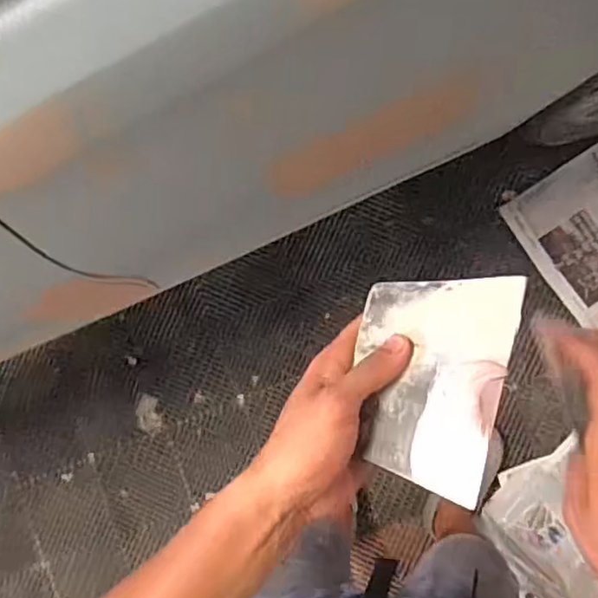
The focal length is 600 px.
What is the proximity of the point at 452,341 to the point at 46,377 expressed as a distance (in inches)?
49.83

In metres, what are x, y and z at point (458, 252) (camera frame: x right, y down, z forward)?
(0.374, -0.104, 1.410)

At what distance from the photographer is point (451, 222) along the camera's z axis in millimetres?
1394

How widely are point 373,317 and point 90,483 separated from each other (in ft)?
4.084

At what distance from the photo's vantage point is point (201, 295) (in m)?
1.404

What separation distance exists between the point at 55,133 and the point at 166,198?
0.256 m

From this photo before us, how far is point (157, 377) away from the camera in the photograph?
1422 mm

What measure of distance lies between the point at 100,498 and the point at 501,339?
1.295 meters

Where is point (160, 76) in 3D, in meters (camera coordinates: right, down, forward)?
(-0.135, -0.215, 0.597)

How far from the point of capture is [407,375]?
38.5 centimetres

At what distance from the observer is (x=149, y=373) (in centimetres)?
142.0

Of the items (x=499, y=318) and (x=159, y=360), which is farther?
(x=159, y=360)

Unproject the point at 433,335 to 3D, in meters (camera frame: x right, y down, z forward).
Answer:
(0.089, 0.025, 0.390)

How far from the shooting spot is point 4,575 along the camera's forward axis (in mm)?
1430

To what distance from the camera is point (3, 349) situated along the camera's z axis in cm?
142.3

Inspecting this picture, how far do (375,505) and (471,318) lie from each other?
1.070 m

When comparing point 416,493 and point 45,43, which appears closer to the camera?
point 45,43

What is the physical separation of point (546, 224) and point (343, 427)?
3.858 ft

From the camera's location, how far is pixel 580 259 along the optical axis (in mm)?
1366

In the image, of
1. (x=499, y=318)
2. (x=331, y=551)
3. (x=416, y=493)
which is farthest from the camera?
(x=416, y=493)

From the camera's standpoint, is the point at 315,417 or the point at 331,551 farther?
the point at 331,551

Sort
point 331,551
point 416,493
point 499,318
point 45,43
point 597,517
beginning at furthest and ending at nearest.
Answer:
point 416,493 > point 331,551 > point 45,43 > point 499,318 > point 597,517

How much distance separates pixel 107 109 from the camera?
2.005 feet
